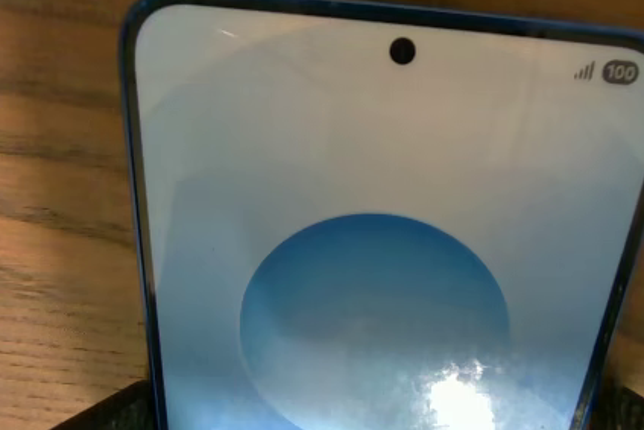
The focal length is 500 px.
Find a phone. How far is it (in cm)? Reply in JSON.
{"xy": [398, 157], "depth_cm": 7.2}
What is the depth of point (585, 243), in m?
0.08
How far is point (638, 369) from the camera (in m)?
0.09
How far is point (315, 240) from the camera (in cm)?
7.7
